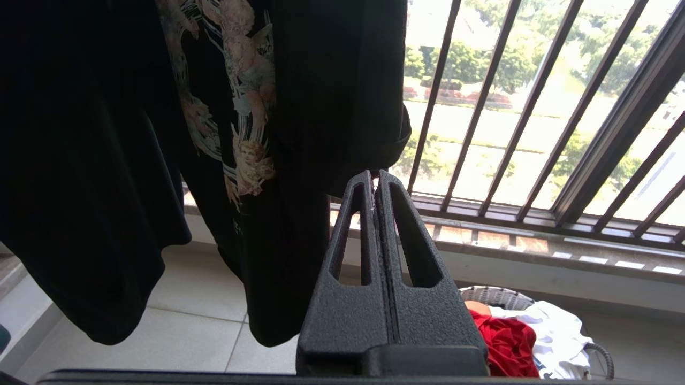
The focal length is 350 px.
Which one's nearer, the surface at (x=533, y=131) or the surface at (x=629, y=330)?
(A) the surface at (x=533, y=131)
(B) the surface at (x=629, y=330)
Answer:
A
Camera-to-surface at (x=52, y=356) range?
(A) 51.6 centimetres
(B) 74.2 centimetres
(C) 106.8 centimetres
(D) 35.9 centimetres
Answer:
C
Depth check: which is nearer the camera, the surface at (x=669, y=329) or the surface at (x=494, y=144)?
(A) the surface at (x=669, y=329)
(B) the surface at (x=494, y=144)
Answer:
B
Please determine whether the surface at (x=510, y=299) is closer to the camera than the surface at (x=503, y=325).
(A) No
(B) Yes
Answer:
A
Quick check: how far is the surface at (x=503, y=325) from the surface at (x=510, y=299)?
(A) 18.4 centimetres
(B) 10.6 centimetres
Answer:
A
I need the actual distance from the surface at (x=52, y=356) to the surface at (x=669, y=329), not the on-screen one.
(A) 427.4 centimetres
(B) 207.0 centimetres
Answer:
B
